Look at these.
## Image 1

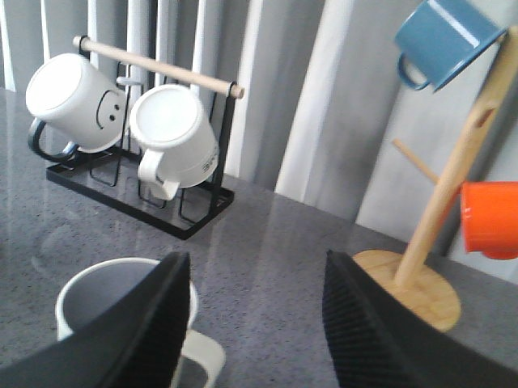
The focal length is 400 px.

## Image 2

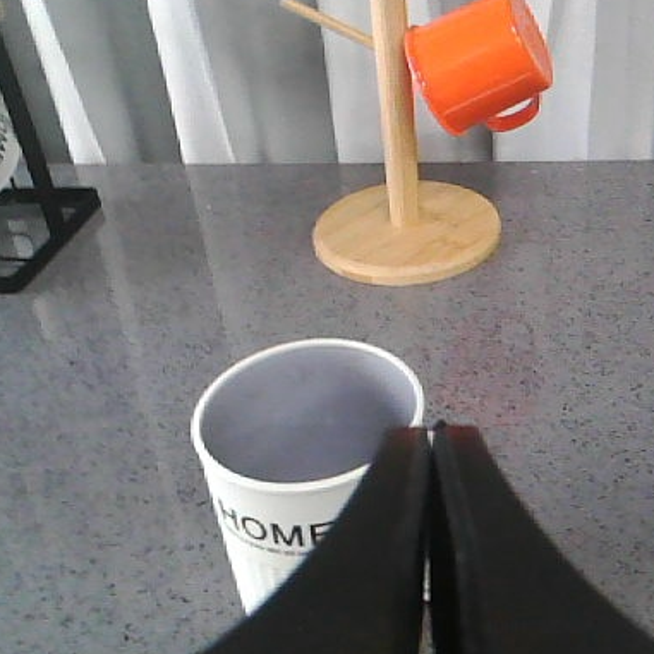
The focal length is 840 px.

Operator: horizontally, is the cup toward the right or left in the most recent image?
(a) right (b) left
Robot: (a) right
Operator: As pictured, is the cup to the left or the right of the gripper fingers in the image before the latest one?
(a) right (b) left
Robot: (b) left
